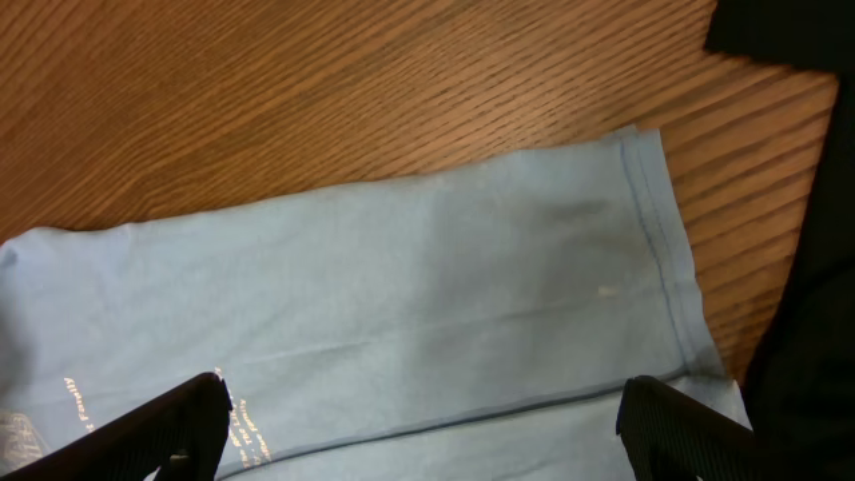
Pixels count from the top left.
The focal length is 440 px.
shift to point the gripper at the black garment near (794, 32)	right: 14.2 cm / up: 7.5 cm
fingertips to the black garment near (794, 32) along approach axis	11.3 cm
